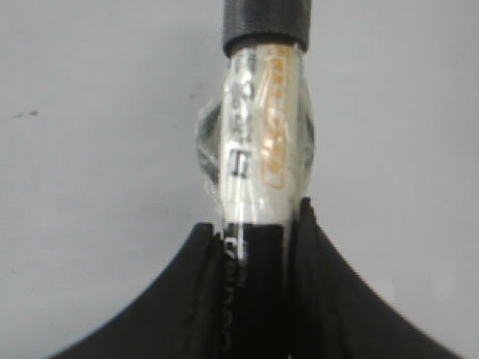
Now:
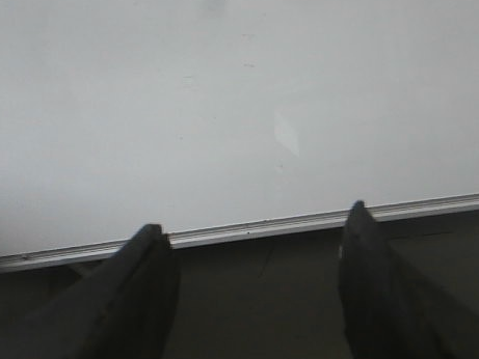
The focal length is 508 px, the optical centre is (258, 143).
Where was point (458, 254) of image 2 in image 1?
out of view
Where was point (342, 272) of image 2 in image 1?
on the gripper
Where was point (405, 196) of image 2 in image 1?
out of view
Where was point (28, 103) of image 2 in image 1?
out of view
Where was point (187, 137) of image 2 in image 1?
out of view
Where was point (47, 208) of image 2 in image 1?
out of view
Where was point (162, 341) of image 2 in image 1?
on the gripper
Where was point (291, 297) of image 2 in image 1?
out of view
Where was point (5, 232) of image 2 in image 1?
out of view
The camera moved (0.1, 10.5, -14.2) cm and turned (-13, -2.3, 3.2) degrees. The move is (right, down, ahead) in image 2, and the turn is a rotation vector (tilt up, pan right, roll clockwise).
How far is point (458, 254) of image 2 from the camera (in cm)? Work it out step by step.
In image 1: out of view, so can't triangulate
Estimated depth ≈ 113.5 cm
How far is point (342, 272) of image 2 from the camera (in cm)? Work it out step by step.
In image 1: it moves with the camera, so can't triangulate
Estimated depth ≈ 12.3 cm
